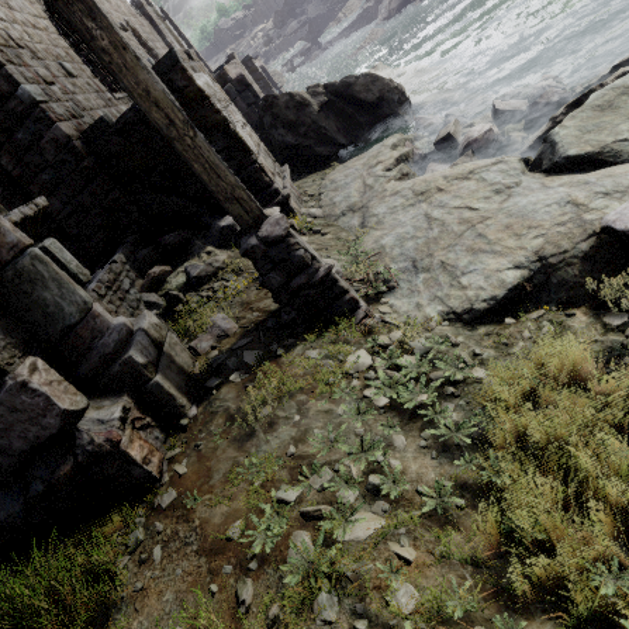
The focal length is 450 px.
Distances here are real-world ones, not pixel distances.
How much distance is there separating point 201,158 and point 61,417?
254cm

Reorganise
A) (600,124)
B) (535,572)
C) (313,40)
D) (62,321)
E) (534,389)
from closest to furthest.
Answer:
(535,572)
(534,389)
(62,321)
(600,124)
(313,40)

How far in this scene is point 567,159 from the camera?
5.59 metres

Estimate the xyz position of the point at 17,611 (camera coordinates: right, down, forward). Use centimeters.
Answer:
(-189, 187, 282)

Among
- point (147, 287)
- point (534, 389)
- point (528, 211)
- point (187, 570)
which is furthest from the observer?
point (147, 287)

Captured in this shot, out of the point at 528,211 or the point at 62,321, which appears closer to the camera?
the point at 62,321

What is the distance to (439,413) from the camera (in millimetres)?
3352

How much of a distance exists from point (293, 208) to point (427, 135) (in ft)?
14.2

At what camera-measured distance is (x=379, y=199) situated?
7580mm

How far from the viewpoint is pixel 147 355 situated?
4.05 m

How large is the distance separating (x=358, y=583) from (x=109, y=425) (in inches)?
85.3

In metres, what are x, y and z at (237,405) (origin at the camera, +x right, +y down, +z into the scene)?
(-0.72, 0.81, 4.08)

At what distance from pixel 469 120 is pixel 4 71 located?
8.56m

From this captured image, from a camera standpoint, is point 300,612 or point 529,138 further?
point 529,138

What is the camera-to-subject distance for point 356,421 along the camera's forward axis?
357 centimetres

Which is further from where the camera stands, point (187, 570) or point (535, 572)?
point (187, 570)

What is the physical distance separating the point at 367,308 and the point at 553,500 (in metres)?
2.54

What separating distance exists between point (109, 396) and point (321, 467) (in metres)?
1.97

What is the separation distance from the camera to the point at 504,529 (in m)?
2.55

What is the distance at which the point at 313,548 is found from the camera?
2794mm

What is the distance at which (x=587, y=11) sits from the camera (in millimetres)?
12778

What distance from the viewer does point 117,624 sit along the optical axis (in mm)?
2862

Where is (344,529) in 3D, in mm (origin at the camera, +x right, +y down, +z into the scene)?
(158, 1273, 2821)
